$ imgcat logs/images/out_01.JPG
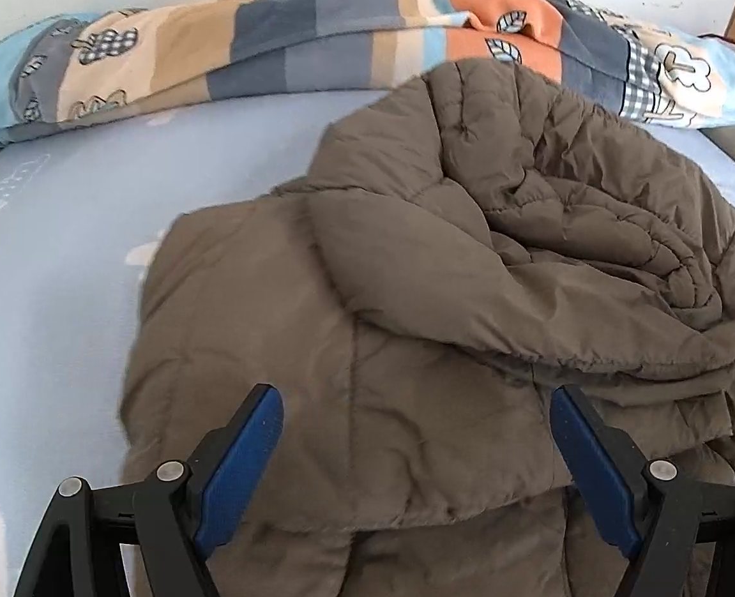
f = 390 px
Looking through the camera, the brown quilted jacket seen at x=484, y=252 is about 13.9 cm away.
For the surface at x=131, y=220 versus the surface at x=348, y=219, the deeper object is the surface at x=131, y=220.
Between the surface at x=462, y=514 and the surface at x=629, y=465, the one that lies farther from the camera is the surface at x=462, y=514.
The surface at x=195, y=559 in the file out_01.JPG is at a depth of 5.2 cm.
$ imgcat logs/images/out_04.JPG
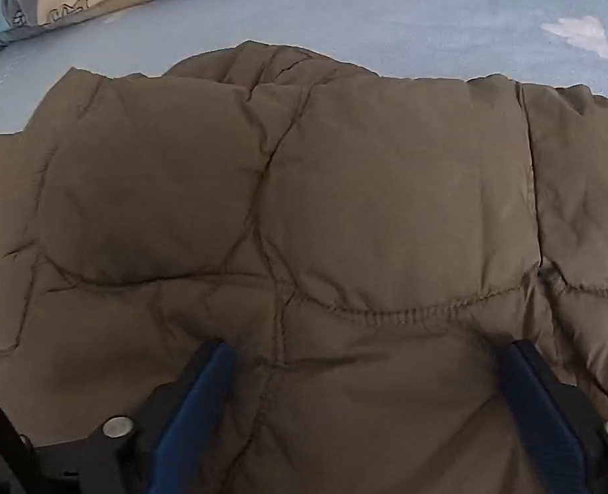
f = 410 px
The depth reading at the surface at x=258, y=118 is 13.0 cm.
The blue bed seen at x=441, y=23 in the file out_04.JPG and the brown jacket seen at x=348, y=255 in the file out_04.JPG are 36.9 cm apart.
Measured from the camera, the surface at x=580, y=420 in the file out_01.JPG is 8.5 cm away.
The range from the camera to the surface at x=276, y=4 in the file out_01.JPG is 40.5 cm.
